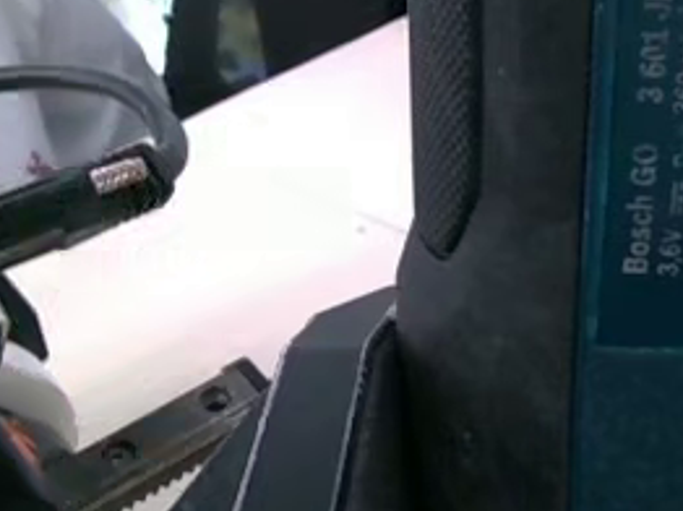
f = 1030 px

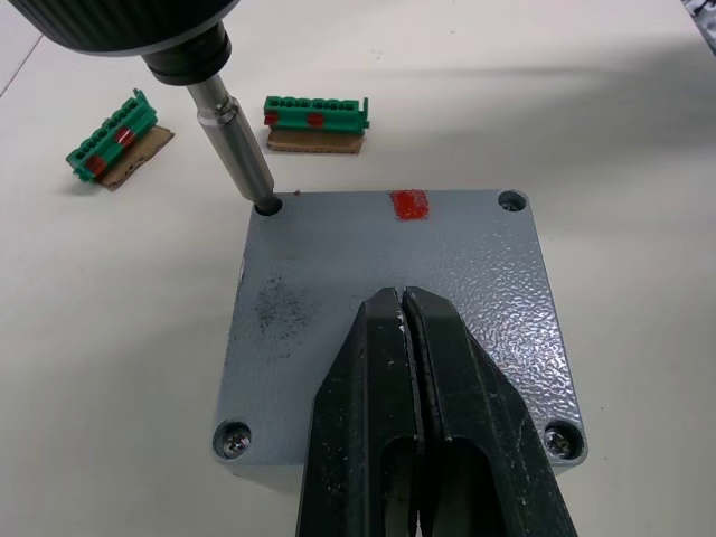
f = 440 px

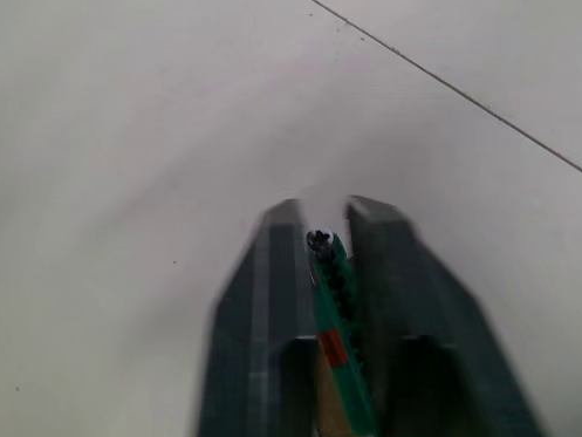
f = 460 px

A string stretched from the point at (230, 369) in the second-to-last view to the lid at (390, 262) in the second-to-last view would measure 4.1 centimeters.
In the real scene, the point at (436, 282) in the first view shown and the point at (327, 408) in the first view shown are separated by 1.2 centimeters, point to point.
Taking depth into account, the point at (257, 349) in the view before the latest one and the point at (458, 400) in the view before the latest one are 4.6 centimeters apart.
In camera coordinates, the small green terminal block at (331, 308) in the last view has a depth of 9.0 centimeters.
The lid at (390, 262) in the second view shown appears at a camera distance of 10.1 centimeters.
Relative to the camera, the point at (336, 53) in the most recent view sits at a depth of 16.5 centimeters.
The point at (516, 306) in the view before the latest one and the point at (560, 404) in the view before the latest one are 2.3 centimeters apart.
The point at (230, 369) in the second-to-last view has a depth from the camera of 8.9 centimeters.
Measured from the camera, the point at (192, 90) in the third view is 16.0 centimeters away.
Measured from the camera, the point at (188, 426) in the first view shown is 18.8 centimeters away.
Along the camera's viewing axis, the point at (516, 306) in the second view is 10.0 centimeters out.
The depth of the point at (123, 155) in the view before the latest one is 19.6 centimeters.
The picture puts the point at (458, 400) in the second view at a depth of 6.0 centimeters.
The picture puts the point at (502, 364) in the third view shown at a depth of 6.6 centimeters.
